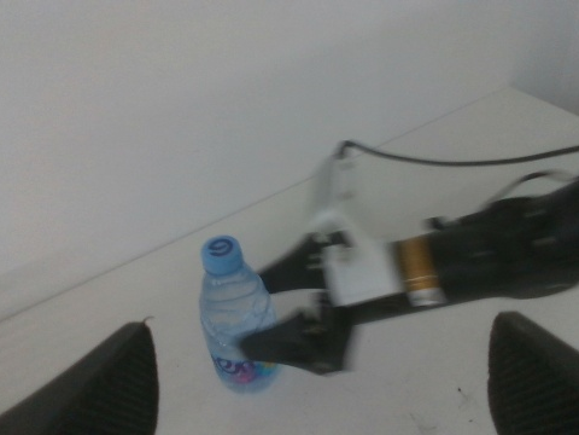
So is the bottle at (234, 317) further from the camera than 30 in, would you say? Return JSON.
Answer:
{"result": false}
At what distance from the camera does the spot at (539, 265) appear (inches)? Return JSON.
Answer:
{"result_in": 13.7}
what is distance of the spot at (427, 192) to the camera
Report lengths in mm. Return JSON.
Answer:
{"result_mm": 713}
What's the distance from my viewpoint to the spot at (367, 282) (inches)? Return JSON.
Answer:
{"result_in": 15.0}
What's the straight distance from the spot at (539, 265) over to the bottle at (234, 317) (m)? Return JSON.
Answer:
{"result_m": 0.227}
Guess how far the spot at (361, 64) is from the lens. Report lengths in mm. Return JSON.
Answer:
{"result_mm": 716}
